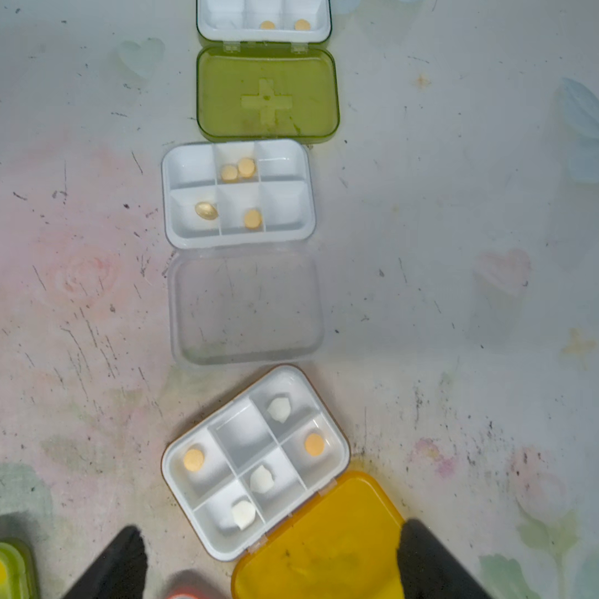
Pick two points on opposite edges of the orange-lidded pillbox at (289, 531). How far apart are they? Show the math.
Real size ≈ 9.4 cm
Edges: (234, 570), (370, 476)
Size in the image = sqrt((370 - 234)^2 + (570 - 476)^2) = 165 px
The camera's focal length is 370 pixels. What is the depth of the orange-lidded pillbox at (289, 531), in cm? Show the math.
Distance = focal length * real size / size in the image = 370 * 9.4 / 165 = 21.1 cm
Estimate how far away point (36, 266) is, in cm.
24.4
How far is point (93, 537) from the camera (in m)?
0.215
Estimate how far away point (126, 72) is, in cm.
27.6
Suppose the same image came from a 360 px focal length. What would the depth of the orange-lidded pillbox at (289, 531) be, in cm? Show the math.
Distance = focal length * real size / size in the image = 360 * 9.4 / 165 = 20.5 cm
